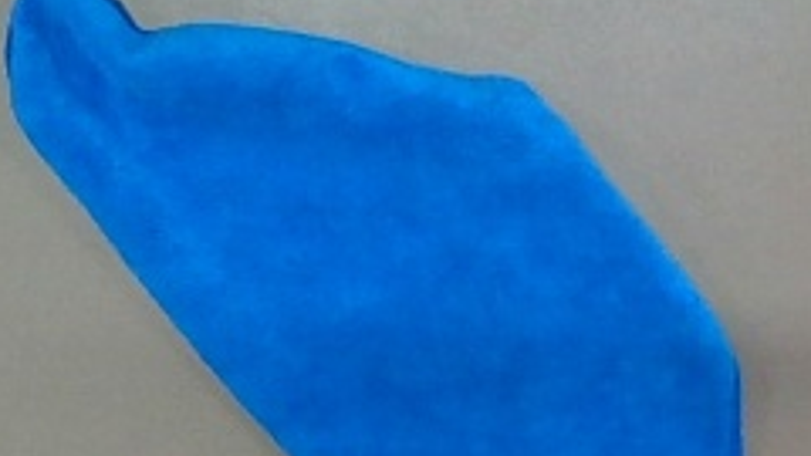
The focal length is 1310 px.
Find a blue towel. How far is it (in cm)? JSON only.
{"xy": [386, 241], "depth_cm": 52.6}
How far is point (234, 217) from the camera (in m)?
0.521
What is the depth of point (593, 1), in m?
0.517
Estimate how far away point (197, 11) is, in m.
0.512
